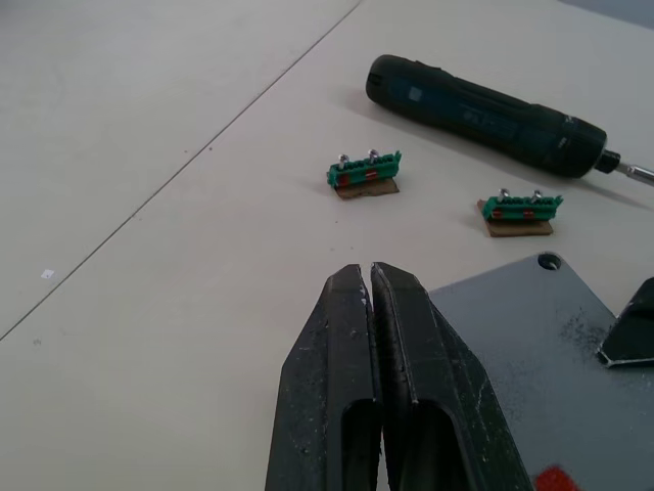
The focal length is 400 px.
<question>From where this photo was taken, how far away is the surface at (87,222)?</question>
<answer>The camera's distance to the surface at (87,222) comes out to 20.9 cm.</answer>
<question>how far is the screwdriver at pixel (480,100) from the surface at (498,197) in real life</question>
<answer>The screwdriver at pixel (480,100) lies at a distance from the surface at (498,197) of about 7.7 cm.</answer>
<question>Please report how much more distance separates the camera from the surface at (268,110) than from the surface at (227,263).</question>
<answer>From the camera, the surface at (268,110) is more distant than the surface at (227,263) by 8.6 cm.</answer>
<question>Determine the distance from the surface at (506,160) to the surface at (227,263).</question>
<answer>A string stretched from the surface at (506,160) to the surface at (227,263) would measure 20.5 cm.</answer>
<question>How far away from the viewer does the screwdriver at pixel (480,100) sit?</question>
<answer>The scene depth at the screwdriver at pixel (480,100) is 26.5 cm.</answer>
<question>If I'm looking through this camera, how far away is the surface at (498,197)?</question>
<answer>The surface at (498,197) lies at roughly 23.0 cm from the camera.</answer>
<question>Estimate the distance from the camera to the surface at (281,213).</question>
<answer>Looking through the camera, the surface at (281,213) is about 23.5 cm away.</answer>
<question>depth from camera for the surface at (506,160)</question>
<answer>The surface at (506,160) appears at a camera distance of 28.4 cm.</answer>
